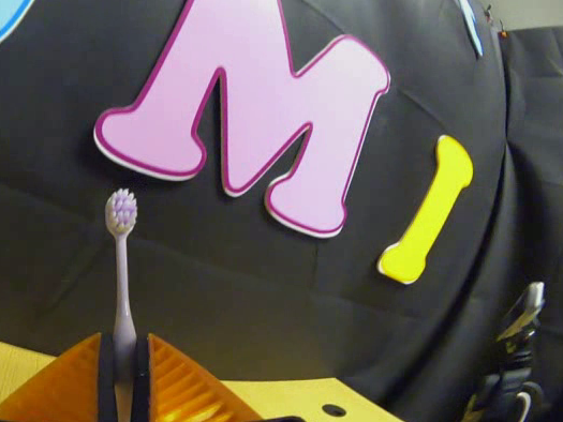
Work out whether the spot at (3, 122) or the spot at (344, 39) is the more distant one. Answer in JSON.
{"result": "spot at (344, 39)"}
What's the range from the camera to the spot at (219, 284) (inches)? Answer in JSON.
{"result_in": 16.1}
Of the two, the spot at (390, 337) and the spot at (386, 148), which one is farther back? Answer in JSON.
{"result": "spot at (390, 337)"}
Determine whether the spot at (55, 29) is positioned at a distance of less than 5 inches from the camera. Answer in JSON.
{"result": false}
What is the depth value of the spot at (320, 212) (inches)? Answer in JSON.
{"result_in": 18.1}
